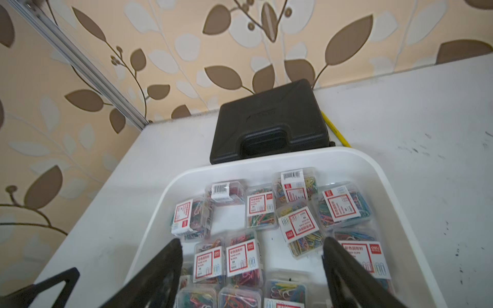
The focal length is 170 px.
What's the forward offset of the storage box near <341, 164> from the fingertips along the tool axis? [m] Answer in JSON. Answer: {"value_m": 0.168}
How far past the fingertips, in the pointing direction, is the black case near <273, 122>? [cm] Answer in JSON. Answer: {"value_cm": 27.2}
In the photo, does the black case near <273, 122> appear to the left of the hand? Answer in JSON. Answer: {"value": false}
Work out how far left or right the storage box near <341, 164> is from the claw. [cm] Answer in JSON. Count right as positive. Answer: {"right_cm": 13.8}
